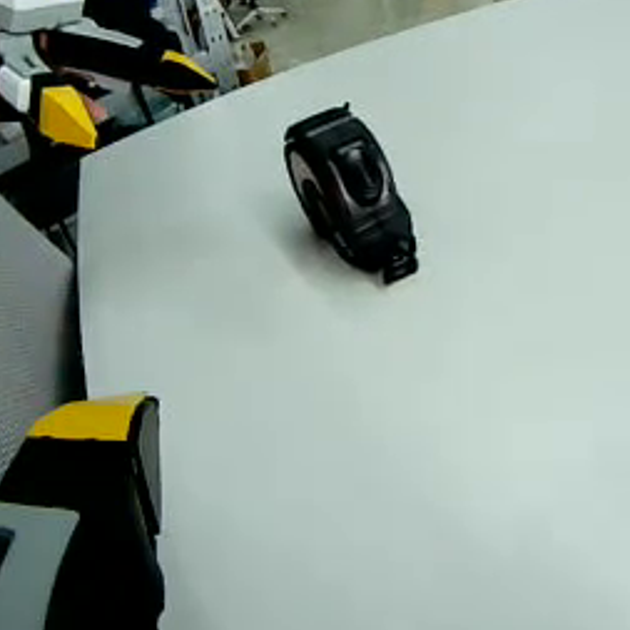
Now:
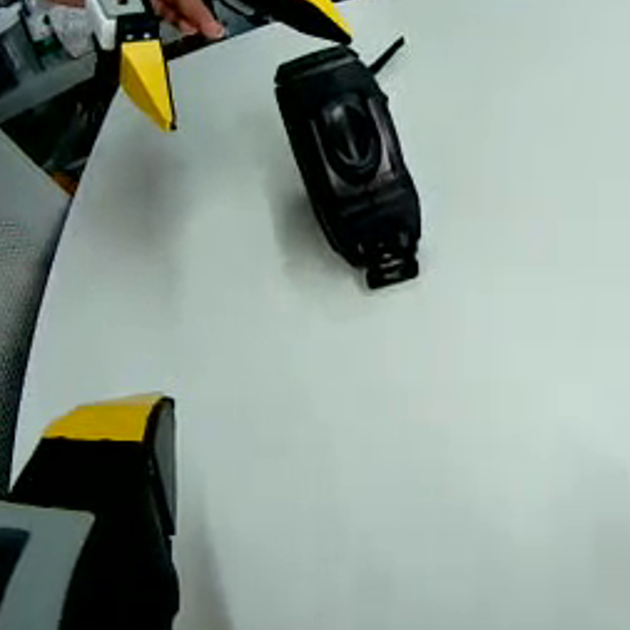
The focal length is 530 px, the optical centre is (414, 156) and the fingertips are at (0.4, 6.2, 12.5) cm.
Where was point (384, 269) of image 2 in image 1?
[395, 267]
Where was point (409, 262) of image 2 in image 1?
[412, 260]
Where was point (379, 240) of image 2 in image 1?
[389, 247]
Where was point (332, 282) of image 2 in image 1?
[347, 287]
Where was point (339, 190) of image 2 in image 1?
[354, 212]
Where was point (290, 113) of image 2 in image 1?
[302, 160]
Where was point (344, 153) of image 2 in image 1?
[360, 183]
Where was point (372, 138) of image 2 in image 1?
[376, 171]
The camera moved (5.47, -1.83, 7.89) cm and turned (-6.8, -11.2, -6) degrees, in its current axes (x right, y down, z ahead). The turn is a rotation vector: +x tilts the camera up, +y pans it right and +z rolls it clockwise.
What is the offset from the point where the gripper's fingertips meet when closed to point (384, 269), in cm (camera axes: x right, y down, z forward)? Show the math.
Match in image 1: (395, 267)
Lens distortion: small
With the camera's turn undone = (395, 267) rotated by (6.8, 11.2, 6) degrees = (490, 206)
Parallax in x = 490 - 384 = 106 px
Pixels from centre = 490 - 414 = 76 px
Depth = (focal length × move right - pixels from centre × move ahead) / parallax = (530 × 5.47 - 76 × 7.89) / 106 = (2899.1 - 599.64) / 106 = 2299.46 / 106 = 21.7 cm
Right of the camera = (x - centre x) × depth / focal length = (384 - 414) × 21.7 / 530 = -1.2 cm
Down from the camera = (y - centre y) × depth / focal length = (269 - 156) × 21.7 / 530 = 4.6 cm
From the fingertips = (right, down, depth) - fingertips = (-1.2, 4.6, 21.7) - (0.4, 6.2, 12.5) = (-1.6, -1.6, 9.2) cm
Between the fingers? no
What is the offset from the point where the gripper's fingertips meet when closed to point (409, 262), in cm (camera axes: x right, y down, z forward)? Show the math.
Match in image 1: (412, 260)
Lens distortion: small
With the camera's turn undone = (412, 260) rotated by (6.8, 11.2, 6) degrees = (508, 202)
Parallax in x = 508 - 409 = 99 px
Pixels from centre = 508 - 414 = 94 px
Depth = (focal length × move right - pixels from centre × move ahead) / parallax = (530 × 5.47 - 94 × 7.89) / 99 = (2899.1 - 741.66) / 99 = 2157.44 / 99 = 21.8 cm
Right of the camera = (x - centre x) × depth / focal length = (409 - 414) × 21.8 / 530 = -0.2 cm
Down from the camera = (y - centre y) × depth / focal length = (262 - 156) × 21.8 / 530 = 4.4 cm
From the fingertips = (right, down, depth) - fingertips = (-0.2, 4.4, 21.8) - (0.4, 6.2, 12.5) = (-0.6, -1.8, 9.3) cm
Between the fingers? no
